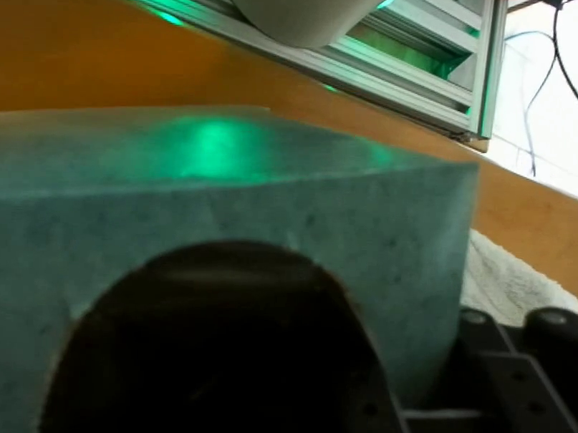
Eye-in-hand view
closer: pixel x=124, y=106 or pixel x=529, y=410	pixel x=529, y=410
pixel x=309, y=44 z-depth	398 millimeters
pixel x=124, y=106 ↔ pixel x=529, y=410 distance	208 millimeters
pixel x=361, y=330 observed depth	102 millimeters
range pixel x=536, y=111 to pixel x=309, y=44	2027 millimeters
